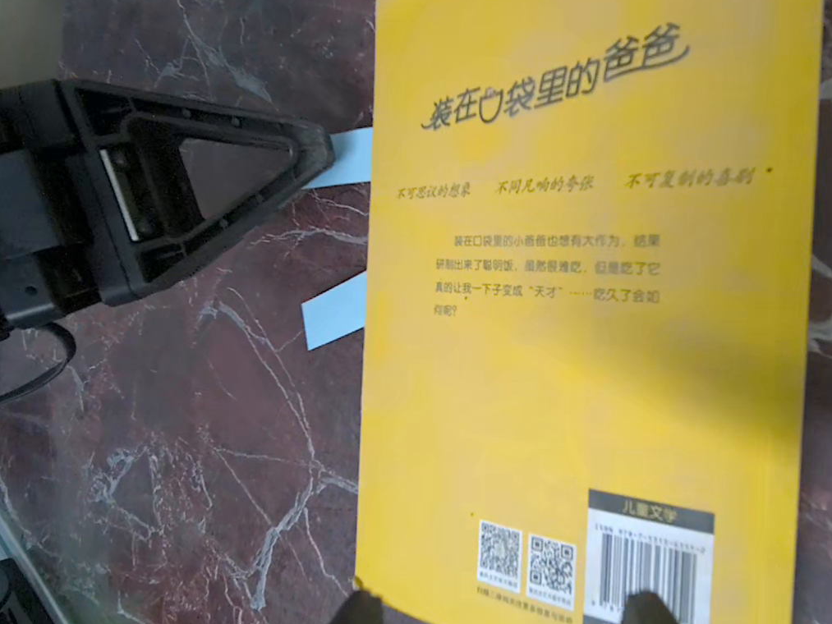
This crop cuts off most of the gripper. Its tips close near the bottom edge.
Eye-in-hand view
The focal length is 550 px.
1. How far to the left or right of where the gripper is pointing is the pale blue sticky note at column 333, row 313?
left 73 millimetres
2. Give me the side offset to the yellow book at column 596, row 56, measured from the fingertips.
right 27 millimetres
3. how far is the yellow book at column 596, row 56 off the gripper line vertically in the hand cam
up 76 millimetres
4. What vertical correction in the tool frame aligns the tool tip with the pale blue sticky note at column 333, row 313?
down 23 millimetres
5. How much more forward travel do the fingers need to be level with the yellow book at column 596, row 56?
112 millimetres
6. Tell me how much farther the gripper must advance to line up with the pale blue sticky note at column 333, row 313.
150 millimetres
